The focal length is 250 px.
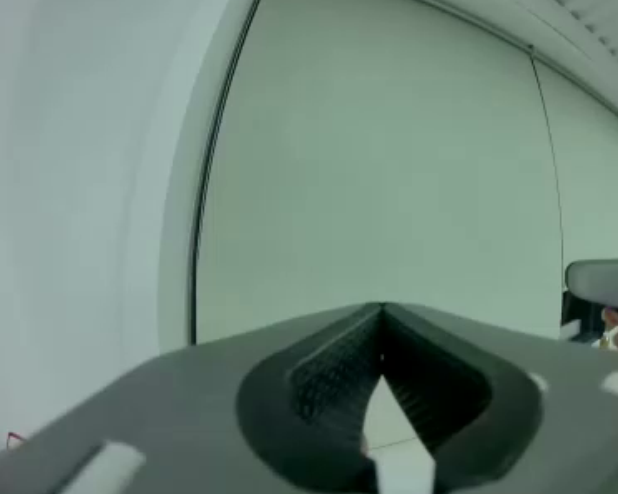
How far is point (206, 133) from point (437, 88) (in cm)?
89.0

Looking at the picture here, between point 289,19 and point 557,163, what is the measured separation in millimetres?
1519

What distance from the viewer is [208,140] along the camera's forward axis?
2.381 ft

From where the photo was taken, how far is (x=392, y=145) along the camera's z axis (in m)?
0.778

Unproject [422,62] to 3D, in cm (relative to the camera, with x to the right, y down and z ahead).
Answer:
(44.4, -76.8, 78.4)

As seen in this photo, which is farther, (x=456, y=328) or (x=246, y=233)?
(x=246, y=233)

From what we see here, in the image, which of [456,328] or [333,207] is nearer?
[456,328]

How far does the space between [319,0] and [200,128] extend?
2.469 ft

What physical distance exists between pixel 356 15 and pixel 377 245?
95.3 cm

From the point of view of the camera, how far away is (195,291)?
0.731 meters

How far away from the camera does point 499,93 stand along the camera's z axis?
0.820 m

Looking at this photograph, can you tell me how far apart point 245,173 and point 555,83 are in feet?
6.296

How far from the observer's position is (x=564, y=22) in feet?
1.988

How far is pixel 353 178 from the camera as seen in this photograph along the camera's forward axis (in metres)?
0.767

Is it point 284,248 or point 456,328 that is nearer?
point 456,328

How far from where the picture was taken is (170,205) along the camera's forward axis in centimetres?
56.7

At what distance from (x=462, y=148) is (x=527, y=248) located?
546 mm

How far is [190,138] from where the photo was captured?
0.608 metres

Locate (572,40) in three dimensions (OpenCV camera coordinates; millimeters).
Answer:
(1624, -1262, 653)

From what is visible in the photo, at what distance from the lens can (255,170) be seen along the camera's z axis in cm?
74.3

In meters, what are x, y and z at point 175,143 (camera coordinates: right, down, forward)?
(-0.314, -0.215, 0.537)
